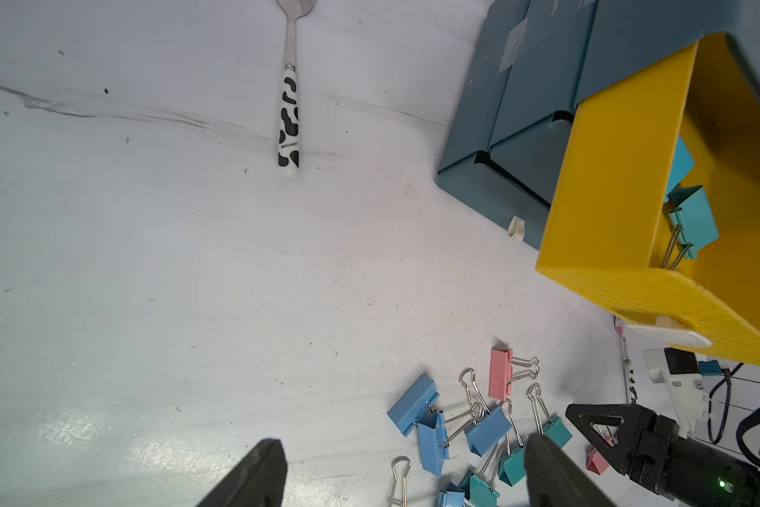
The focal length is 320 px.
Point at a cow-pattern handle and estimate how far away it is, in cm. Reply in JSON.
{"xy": [290, 146], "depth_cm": 25.1}
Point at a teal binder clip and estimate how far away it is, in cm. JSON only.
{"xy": [696, 233], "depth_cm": 24.4}
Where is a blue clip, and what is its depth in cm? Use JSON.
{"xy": [413, 406], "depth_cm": 30.0}
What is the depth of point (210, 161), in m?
0.237
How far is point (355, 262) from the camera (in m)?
0.290
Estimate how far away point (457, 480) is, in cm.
34.1
